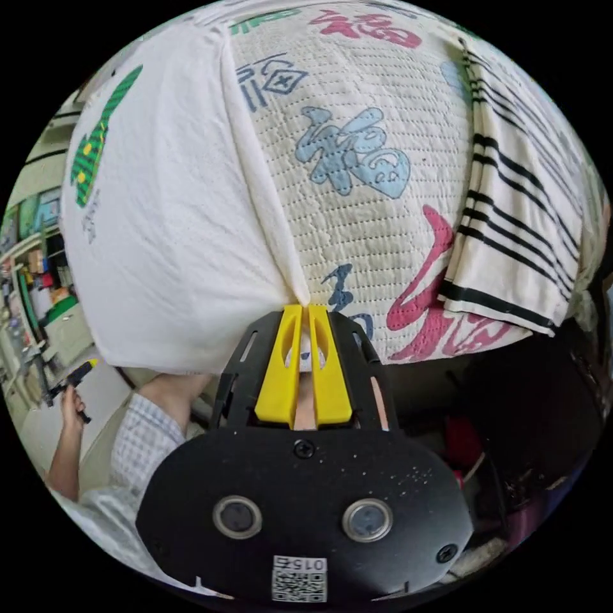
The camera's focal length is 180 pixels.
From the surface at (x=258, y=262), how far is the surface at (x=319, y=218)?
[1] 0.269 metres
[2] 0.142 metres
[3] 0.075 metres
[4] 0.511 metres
3
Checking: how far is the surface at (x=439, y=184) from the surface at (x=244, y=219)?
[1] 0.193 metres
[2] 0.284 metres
1
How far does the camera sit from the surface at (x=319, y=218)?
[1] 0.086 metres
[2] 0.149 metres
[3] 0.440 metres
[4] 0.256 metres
2
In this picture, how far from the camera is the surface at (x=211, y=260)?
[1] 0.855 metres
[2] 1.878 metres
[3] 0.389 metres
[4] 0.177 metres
4
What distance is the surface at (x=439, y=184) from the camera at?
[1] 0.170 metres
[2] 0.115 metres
2
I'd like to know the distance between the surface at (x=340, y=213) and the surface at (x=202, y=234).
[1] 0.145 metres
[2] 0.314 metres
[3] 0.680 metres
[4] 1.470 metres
1
